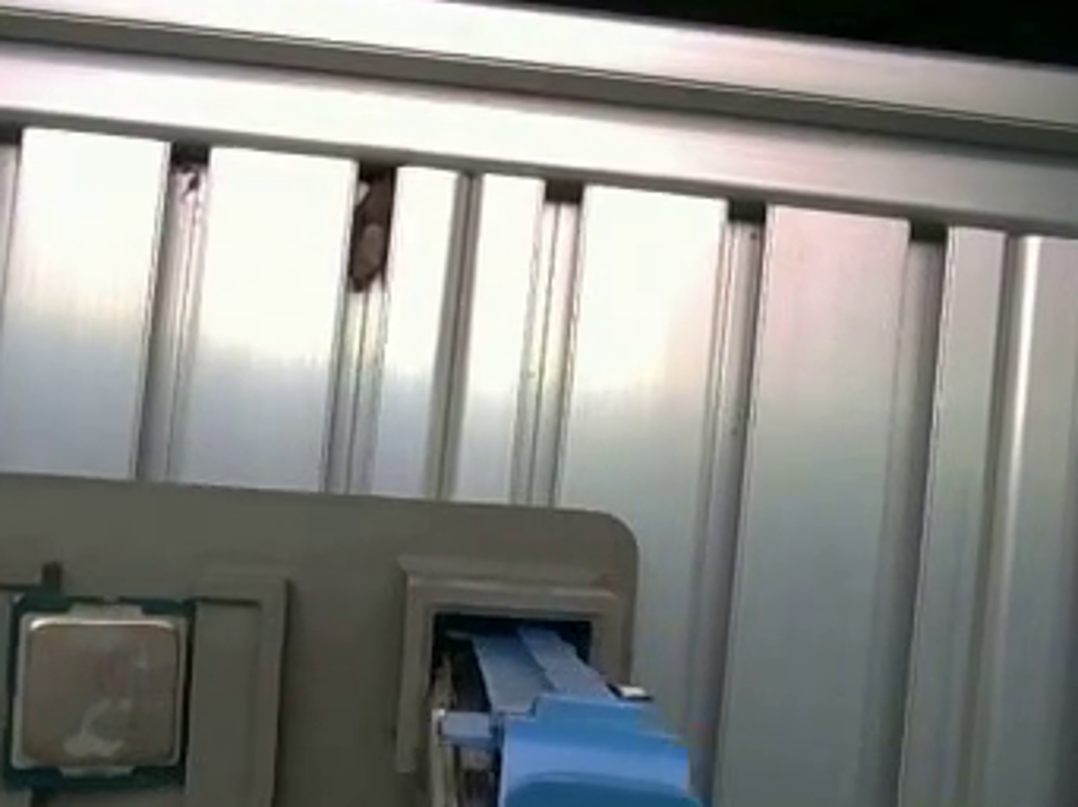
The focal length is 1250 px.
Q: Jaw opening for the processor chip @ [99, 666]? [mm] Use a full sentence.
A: Edge to edge, the processor chip @ [99, 666] spans 32 mm.
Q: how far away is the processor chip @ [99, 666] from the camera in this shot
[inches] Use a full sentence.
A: The distance from the camera to the processor chip @ [99, 666] is 9.6 in.
